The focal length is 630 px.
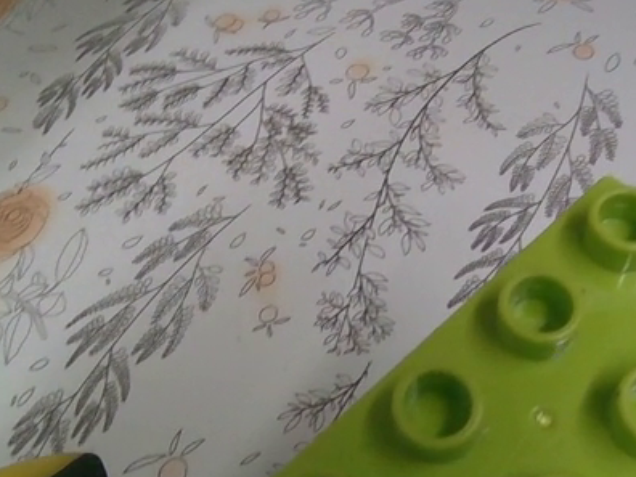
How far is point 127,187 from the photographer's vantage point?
0.777ft

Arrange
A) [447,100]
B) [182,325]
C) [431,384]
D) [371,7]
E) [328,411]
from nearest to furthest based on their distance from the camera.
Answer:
1. [431,384]
2. [328,411]
3. [182,325]
4. [447,100]
5. [371,7]

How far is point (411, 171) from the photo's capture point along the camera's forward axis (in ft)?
0.716

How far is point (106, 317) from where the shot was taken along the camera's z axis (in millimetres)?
207

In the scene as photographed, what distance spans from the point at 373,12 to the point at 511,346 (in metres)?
0.231

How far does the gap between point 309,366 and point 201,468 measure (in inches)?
1.57

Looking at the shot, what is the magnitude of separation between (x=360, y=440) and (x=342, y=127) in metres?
0.182

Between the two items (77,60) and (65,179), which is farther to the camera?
(77,60)

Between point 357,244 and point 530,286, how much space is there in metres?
0.138

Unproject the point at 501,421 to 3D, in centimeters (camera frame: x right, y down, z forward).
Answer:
(1.9, 1.9, 6.3)

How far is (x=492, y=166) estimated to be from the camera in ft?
0.701

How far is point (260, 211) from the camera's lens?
0.722ft

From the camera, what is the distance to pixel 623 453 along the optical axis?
0.059 m

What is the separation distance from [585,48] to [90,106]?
19.9 centimetres

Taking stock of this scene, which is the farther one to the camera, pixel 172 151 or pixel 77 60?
pixel 77 60

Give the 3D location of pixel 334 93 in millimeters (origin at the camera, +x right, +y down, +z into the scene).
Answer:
(7, -56, 246)

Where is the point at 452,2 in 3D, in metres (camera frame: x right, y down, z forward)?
(0.058, -0.102, 0.265)

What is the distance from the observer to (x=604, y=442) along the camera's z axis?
60 mm

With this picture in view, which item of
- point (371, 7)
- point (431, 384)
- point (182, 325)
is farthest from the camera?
point (371, 7)

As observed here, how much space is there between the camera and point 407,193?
8.40 inches

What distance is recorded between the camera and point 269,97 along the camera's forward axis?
9.87 inches

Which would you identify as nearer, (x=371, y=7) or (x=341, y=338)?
(x=341, y=338)

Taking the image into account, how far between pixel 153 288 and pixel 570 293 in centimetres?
16.6
